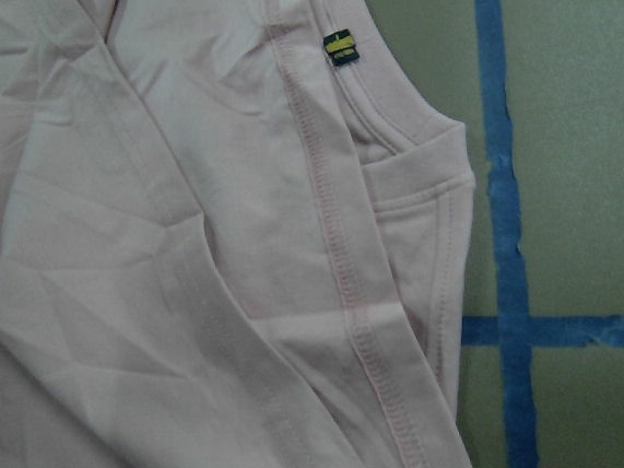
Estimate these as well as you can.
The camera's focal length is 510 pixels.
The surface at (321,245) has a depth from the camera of 190 mm.
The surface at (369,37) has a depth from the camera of 213 mm.
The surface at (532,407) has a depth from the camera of 157 mm.
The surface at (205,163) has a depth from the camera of 216 mm.
